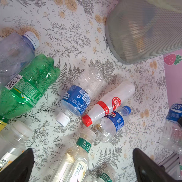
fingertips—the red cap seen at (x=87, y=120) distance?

19.3 centimeters.

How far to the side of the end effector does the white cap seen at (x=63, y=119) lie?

4.5 centimeters left or so.

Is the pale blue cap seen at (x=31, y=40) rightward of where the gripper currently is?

no

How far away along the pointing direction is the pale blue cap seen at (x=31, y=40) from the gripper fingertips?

18.0 centimeters forward.

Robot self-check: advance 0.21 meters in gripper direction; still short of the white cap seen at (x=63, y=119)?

no

